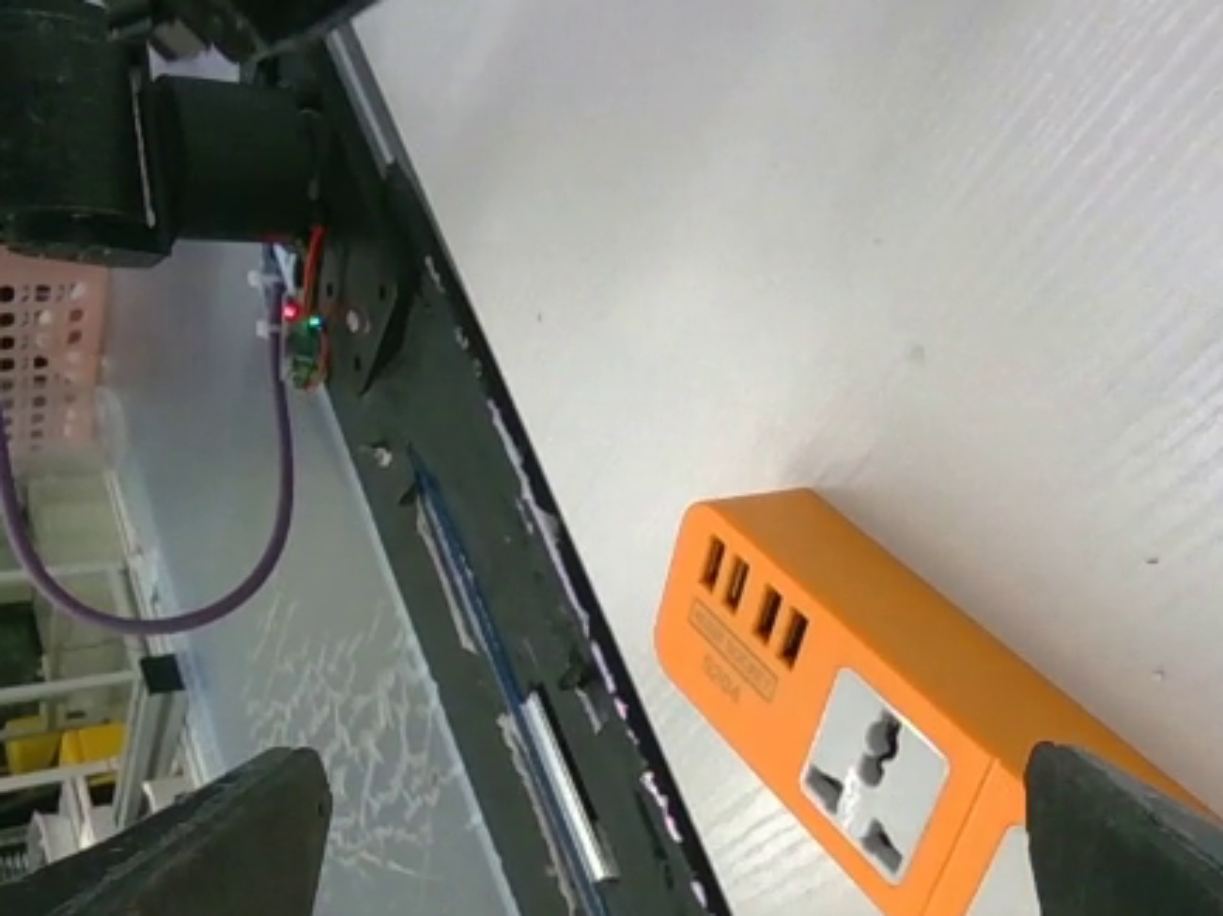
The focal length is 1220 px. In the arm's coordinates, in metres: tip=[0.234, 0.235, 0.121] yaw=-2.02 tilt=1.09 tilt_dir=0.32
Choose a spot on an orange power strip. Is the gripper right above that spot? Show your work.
Orange power strip: pixel (874, 703)
Spot straight below the gripper: (1192, 648)
Gap right in the picture ~ -0.049 m
Gap up in the picture ~ -0.016 m
Picture right, in the arm's axes = (cos(yaw), sin(yaw)) = (cos(-2.02), sin(-2.02)) = (-0.434, -0.901)
Picture up, in the arm's axes = (-sin(yaw), cos(yaw)) = (0.901, -0.434)
Move = gap right * picture right + gap up * picture up = -0.049 * (-0.434, -0.901) + (-0.016) * (0.901, -0.434) = (0.007, 0.051) m
Goal = tip + move = (0.234, 0.235) + (0.007, 0.051) = (0.241, 0.286) m
Distance to move = sqrt(0.007**2 + 0.051**2) = 0.051 m
Lined up (within 0.02 m)? 0.051 >= 0.02, so no
